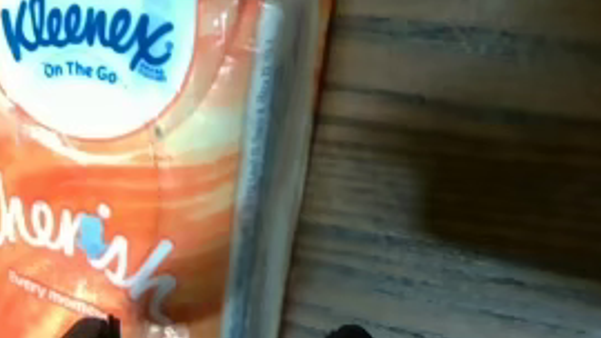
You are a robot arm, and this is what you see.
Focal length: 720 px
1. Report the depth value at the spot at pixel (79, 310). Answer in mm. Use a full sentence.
The distance between the lens and the spot at pixel (79, 310) is 109mm.
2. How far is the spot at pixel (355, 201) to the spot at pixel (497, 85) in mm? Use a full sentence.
A straight line from the spot at pixel (355, 201) to the spot at pixel (497, 85) would be 29mm long.
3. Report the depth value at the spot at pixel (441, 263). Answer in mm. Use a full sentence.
The spot at pixel (441, 263) has a depth from the camera of 117mm.
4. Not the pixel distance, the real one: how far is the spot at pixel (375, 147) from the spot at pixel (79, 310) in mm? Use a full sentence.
The 3D distance between the spot at pixel (375, 147) and the spot at pixel (79, 310) comes to 52mm.
